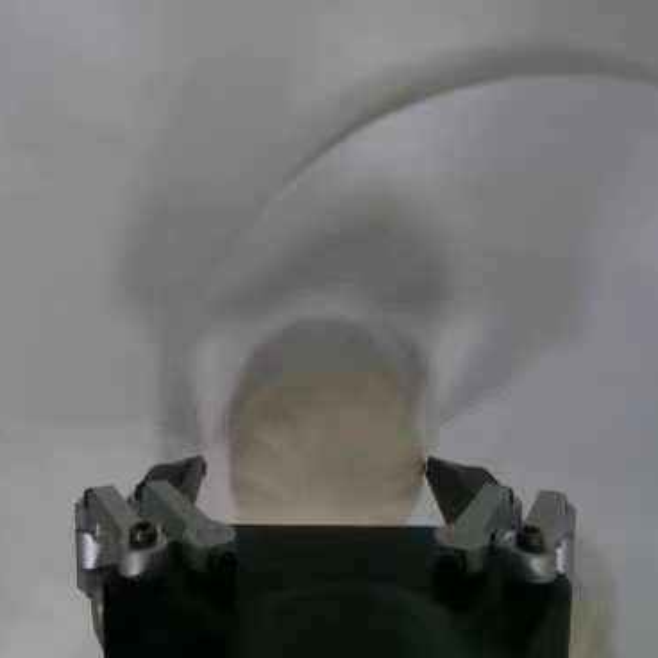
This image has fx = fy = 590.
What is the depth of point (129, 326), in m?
0.258
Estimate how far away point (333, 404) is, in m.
0.251
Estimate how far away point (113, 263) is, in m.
0.256
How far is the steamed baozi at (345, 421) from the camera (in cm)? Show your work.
Physical size ≈ 8.3 cm
Endpoints: (226, 421), (419, 421)
Size in pixels = 419 − 226 = 193 px
Depth = focal length × physical size / size in pixels = 590 × 8.3 / 193 = 25.4 cm
